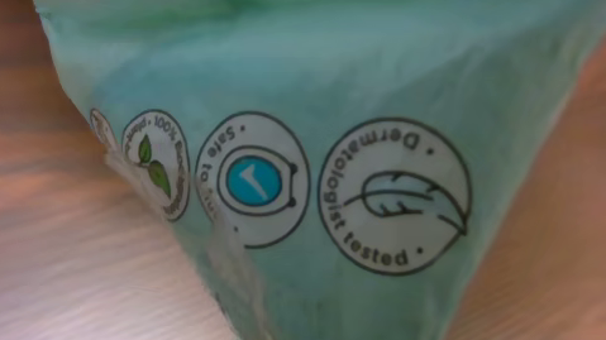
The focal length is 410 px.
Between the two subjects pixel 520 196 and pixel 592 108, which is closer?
pixel 520 196

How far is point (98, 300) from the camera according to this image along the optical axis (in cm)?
16.6

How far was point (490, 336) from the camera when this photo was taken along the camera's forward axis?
0.824ft

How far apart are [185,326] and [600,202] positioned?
11.74 inches

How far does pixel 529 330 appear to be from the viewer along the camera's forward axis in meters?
0.27

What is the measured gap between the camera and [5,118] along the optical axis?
15.4 cm

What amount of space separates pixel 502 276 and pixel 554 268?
0.05 m

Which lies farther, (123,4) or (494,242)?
(494,242)

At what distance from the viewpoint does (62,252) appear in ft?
0.53

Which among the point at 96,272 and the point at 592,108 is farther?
the point at 592,108

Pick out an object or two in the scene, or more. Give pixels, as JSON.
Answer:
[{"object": "mint-green wipes packet", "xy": [348, 114]}]

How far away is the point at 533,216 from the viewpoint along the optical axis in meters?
0.26

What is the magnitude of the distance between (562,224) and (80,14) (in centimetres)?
30.3

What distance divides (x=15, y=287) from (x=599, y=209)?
35.5 centimetres

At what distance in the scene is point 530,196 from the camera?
0.26 meters

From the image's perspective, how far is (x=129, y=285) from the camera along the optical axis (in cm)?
17.0

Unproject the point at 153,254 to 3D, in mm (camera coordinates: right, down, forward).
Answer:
(-63, 36, 174)

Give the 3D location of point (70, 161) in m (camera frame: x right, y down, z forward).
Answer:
(-0.090, -0.003, 0.162)
